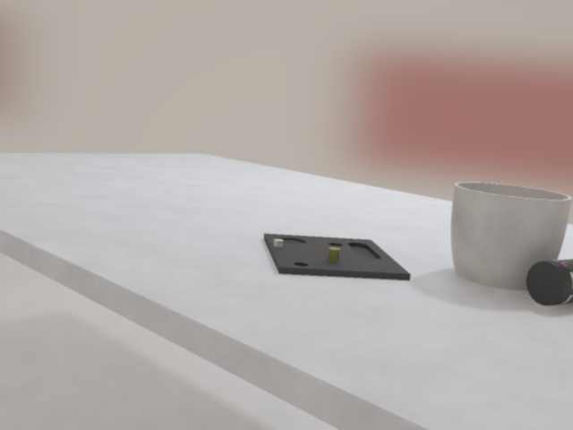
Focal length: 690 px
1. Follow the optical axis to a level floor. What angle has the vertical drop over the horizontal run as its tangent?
Approximately 10°
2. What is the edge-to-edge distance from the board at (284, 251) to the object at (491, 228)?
Approximately 6.8 centimetres
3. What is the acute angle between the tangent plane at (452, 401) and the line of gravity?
Approximately 90°
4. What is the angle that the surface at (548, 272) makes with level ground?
Approximately 90°
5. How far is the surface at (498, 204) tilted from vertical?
Approximately 0°
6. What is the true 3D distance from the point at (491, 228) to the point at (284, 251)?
Approximately 25.1 centimetres
